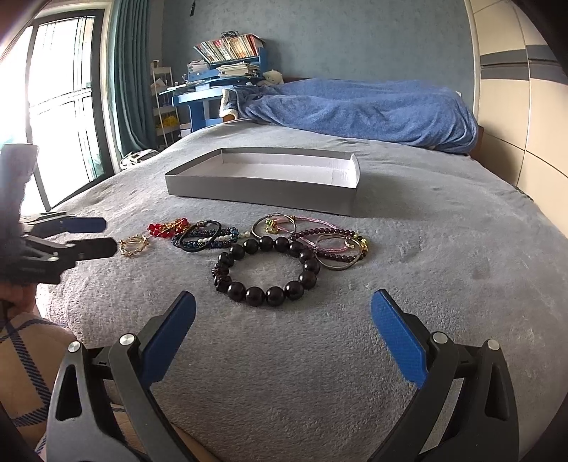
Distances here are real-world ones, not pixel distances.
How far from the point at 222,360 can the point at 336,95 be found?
4.299ft

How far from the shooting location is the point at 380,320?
0.097 meters

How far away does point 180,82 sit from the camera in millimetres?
1342

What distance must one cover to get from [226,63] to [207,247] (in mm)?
1958

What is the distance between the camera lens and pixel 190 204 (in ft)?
0.982

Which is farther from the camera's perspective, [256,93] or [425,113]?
[256,93]

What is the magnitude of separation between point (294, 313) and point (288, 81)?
1.937 metres

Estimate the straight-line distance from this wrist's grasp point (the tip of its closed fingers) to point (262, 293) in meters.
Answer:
0.030

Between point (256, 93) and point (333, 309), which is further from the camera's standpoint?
point (256, 93)

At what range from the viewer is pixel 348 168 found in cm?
40.2

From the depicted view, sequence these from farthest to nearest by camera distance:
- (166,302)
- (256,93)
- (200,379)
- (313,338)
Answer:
(256,93) → (166,302) → (313,338) → (200,379)

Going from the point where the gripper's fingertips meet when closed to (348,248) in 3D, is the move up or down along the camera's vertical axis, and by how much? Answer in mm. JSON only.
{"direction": "up", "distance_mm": 21}

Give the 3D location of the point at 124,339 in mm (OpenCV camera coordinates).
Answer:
(-60, 41, 60)

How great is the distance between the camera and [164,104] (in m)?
1.777

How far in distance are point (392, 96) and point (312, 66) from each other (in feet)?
3.072

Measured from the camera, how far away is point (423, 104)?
0.761 meters

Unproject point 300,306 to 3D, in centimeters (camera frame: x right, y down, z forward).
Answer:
(1.4, 5.3, 15.2)

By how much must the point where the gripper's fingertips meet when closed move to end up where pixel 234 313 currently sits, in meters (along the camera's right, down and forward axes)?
(-0.034, 0.021, 0.017)

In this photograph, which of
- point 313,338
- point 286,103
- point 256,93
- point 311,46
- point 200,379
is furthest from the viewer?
point 311,46

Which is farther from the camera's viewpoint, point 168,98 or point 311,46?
point 168,98

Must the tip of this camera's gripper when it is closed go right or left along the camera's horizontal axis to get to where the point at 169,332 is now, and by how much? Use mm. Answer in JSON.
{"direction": "left", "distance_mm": 48}

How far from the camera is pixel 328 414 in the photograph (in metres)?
0.085

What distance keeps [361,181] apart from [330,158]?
8.2cm

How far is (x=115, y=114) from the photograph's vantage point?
132.3 cm

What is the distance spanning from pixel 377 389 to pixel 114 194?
0.519 metres

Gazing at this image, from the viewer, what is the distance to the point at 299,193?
0.263 m

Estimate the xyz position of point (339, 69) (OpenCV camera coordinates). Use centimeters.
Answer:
(48.7, -135.6, 139.3)
